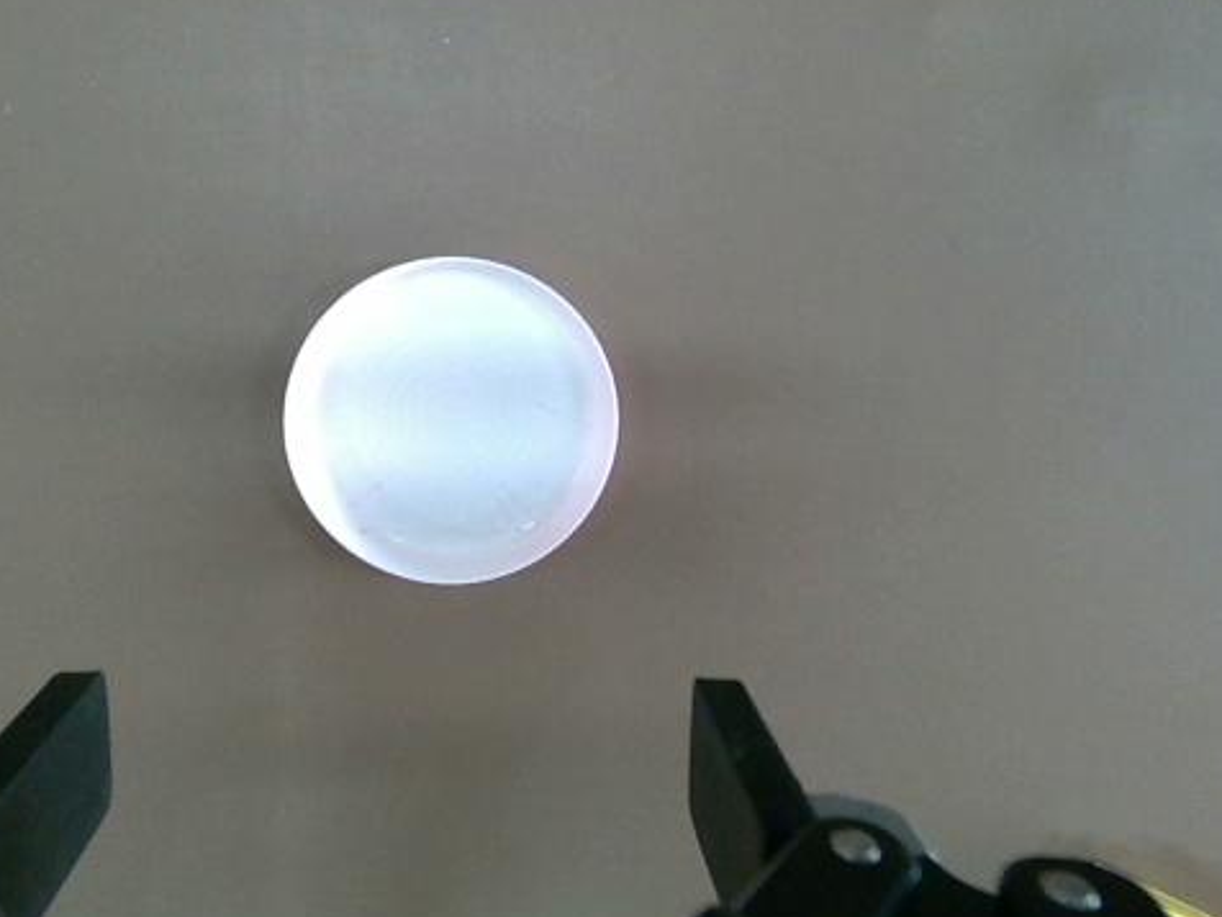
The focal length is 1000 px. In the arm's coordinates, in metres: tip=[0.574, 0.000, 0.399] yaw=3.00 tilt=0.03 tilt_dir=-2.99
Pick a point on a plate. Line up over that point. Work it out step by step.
Plate: pixel (450, 414)
Where the gripper would land: (430, 372)
Error right in the image ≈ 0.011 m
Error up in the image ≈ -0.025 m
Image right, in the arm's axes = (cos(yaw), sin(yaw)) = (cos(3.00), sin(3.00)) = (-0.990, 0.141)
Image up, in the arm's axes = (-sin(yaw), cos(yaw)) = (-0.141, -0.990)
Move = error right × image right + error up × image up = 0.011 × (-0.990, 0.141) + (-0.025) × (-0.141, -0.990) = (-0.007, 0.026) m
New position = tip + move = (0.574, 0.000) + (-0.007, 0.026) = (0.567, 0.026) m
Length of the move = √((-0.007)² + 0.026²) = 0.027 m
Lined up before the move (within 0.02 m)? 0.027 ≥ 0.02, so no
